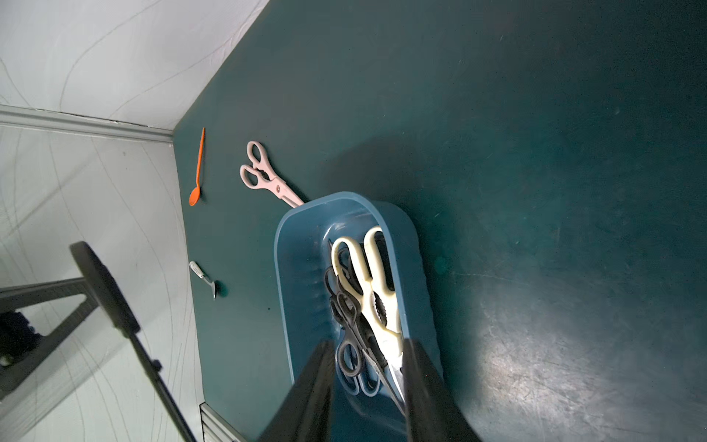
Of the blue storage box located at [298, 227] and the pink scissors, the one the claw is nearest to is the blue storage box.
